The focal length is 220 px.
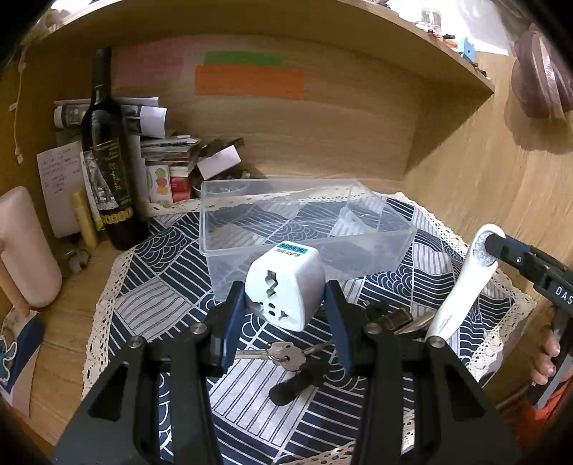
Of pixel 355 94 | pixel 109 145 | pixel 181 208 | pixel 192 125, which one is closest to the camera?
pixel 109 145

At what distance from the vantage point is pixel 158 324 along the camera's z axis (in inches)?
6.97

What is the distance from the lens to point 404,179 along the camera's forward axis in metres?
0.53

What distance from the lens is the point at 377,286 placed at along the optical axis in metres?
0.26

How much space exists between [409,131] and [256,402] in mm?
609

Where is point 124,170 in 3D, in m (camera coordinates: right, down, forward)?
(-0.212, -0.079, 0.223)

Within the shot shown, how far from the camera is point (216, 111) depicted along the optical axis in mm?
358

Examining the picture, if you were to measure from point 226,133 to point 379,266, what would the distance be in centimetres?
35.7

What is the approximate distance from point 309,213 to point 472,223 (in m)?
0.34

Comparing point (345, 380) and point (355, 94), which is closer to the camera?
point (345, 380)

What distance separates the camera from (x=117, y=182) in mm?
216

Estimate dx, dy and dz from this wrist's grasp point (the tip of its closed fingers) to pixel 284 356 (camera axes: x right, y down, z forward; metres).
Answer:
(-0.002, 0.079, 0.046)

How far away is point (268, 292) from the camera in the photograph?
100 mm

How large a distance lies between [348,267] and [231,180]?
19.9 centimetres

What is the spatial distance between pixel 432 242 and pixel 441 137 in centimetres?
24.7

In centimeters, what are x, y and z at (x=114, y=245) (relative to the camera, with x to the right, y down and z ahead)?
(-26.4, 2.3, 26.2)

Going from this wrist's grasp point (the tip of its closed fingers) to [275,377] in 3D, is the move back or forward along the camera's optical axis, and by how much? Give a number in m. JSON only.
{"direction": "forward", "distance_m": 0.029}

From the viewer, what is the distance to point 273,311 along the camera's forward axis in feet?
0.33

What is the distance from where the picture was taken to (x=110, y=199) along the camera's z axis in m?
0.22

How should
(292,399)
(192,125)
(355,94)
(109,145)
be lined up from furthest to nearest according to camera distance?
(355,94) → (192,125) → (109,145) → (292,399)

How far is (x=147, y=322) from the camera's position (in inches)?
6.85

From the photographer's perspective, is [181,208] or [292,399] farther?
[181,208]

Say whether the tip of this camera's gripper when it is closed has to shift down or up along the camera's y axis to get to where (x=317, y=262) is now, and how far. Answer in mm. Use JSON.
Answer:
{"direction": "up", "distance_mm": 19}

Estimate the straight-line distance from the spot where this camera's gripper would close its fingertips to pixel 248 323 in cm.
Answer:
10.0

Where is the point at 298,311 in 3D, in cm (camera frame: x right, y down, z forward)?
(0.6, 3.7, 9.7)

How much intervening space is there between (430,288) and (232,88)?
1.558 feet
